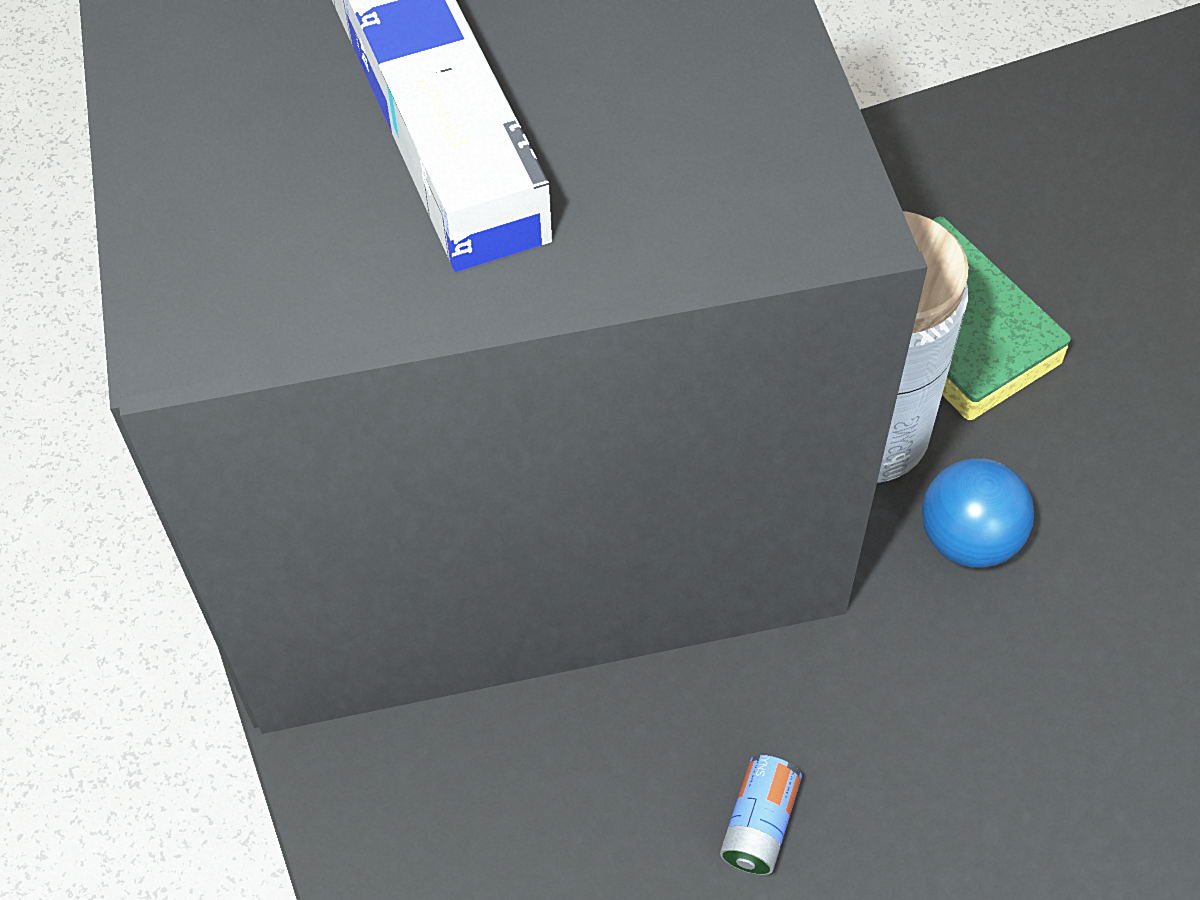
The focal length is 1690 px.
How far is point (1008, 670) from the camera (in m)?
0.861
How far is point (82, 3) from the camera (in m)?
0.727
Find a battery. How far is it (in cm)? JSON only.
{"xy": [761, 815], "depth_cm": 79.4}
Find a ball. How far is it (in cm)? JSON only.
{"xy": [978, 512], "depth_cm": 85.1}
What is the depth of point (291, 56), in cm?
70.8
